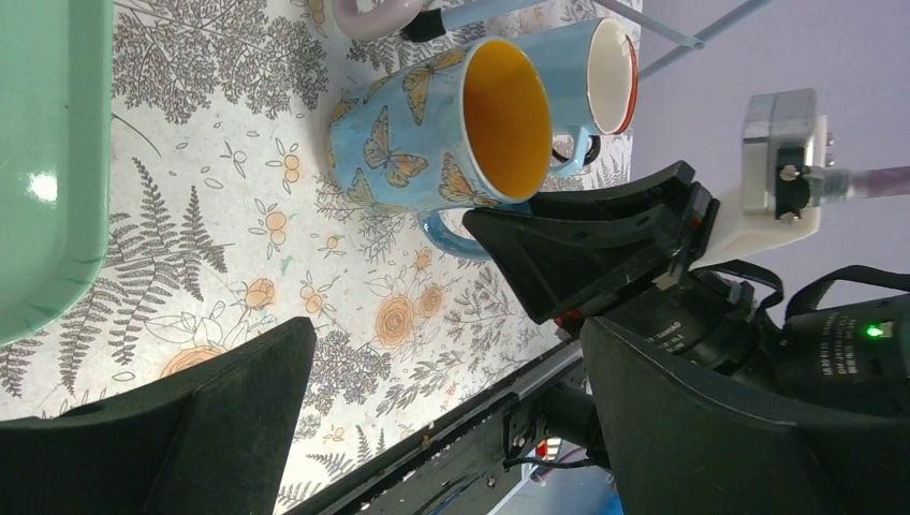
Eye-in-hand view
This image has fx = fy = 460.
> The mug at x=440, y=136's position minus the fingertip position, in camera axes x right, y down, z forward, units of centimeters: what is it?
(-0.6, -7.9, 7.3)
